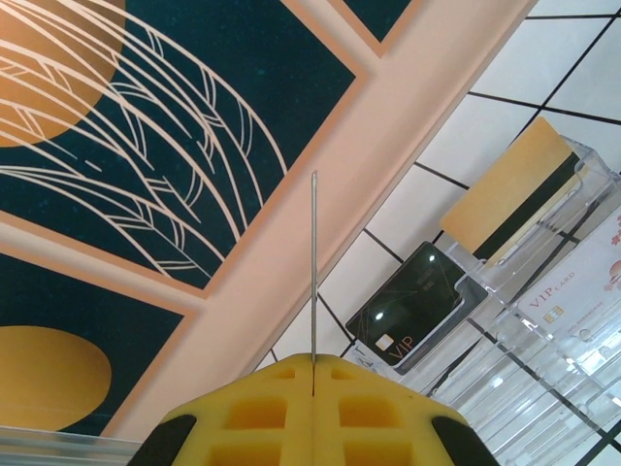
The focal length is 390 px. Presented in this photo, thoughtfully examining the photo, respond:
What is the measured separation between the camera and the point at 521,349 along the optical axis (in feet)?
0.941

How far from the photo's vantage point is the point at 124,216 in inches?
15.49

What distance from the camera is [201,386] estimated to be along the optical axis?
0.534 meters

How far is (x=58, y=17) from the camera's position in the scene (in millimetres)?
306

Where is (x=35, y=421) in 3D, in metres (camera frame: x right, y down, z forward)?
(-0.332, 0.226, 0.461)

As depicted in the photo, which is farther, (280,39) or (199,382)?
(199,382)

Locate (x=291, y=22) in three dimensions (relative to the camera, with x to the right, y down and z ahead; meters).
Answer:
(-0.017, -0.206, 0.370)

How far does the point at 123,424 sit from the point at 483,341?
1.552 feet

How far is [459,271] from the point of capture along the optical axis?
24.7 centimetres

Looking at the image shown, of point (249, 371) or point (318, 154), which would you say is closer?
point (318, 154)

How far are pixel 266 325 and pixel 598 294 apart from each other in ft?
1.258

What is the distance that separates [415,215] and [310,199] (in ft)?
0.412

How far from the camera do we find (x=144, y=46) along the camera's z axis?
1.098 feet

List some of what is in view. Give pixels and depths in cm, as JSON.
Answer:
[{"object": "thin card", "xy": [409, 299], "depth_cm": 25.4}, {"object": "tan-gold card", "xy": [505, 189], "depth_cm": 23.7}]

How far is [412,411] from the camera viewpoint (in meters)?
0.066

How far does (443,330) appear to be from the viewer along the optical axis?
0.836ft

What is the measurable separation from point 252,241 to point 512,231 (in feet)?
0.963

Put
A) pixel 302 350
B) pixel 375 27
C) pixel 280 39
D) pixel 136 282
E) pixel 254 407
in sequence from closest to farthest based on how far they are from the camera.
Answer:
pixel 254 407 < pixel 280 39 < pixel 375 27 < pixel 136 282 < pixel 302 350
